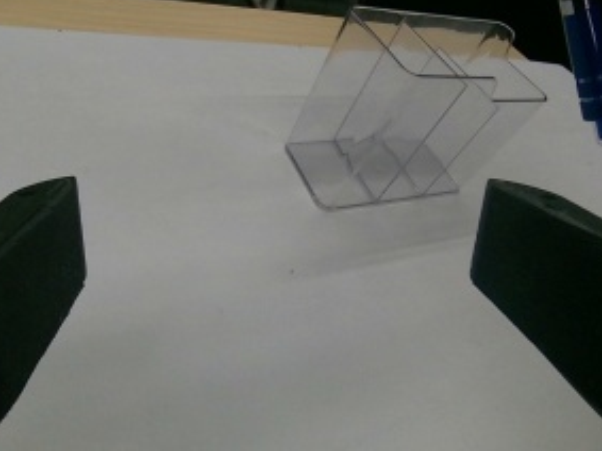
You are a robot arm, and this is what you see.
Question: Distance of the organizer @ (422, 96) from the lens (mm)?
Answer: 226 mm

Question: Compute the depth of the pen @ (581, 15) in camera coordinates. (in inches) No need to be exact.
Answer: 7 in

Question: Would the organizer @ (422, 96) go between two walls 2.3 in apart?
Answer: no

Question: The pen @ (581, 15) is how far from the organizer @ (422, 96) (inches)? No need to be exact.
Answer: 3 in

